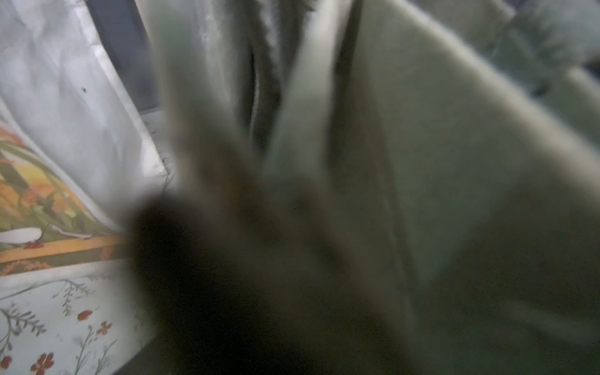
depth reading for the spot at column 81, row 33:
182 mm
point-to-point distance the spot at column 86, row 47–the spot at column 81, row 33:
10 mm
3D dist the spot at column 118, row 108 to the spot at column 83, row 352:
226 mm
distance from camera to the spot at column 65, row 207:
170 mm
